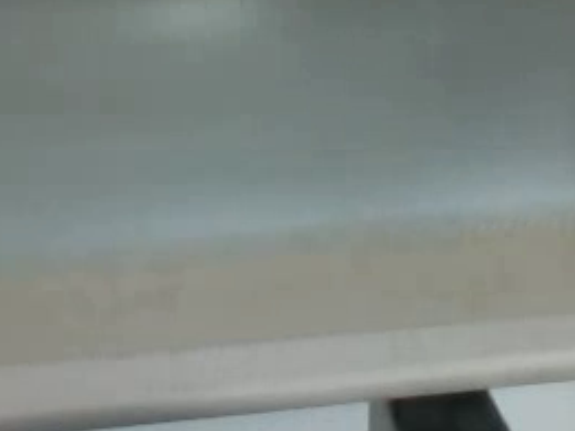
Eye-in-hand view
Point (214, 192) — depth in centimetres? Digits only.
39.1
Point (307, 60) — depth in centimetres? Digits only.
41.0
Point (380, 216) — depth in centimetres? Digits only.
39.5
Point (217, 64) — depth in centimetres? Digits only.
40.5
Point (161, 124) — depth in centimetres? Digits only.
39.6
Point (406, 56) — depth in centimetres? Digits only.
41.6
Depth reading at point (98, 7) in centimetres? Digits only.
40.5
